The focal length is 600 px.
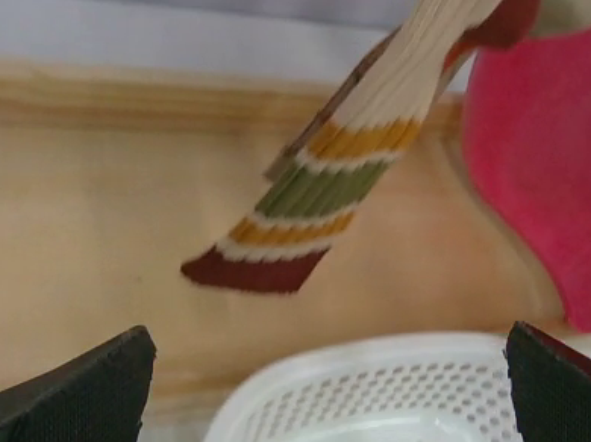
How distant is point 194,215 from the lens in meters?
0.43

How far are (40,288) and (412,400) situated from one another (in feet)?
0.79

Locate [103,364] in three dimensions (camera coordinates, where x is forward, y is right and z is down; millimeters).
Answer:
(117, -37, 28)

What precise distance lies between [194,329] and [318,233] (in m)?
0.14

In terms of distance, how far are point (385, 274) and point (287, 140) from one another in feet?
0.46

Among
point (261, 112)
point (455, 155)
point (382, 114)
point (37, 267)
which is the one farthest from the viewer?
point (455, 155)

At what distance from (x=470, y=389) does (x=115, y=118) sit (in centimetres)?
30.9

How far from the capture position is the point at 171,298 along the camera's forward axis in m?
0.39

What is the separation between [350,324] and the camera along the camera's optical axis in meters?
0.41

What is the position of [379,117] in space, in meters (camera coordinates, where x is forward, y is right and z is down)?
(0.225, 0.032, -0.039)

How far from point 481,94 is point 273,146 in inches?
6.94

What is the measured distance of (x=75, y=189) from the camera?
40.9cm

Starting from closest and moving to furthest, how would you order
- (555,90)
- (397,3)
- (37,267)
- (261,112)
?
(37,267)
(555,90)
(261,112)
(397,3)

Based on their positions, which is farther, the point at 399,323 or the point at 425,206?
the point at 425,206

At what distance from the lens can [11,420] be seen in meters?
0.09

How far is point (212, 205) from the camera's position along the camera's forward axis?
43.8 centimetres

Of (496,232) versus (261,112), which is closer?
(261,112)

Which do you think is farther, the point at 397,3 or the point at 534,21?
the point at 397,3

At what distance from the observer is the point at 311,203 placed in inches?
10.24

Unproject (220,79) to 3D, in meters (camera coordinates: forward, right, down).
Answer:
(0.445, -0.054, -0.103)

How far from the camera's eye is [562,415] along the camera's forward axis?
10.8 cm

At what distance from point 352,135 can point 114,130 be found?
266 mm

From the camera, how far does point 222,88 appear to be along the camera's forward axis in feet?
1.45
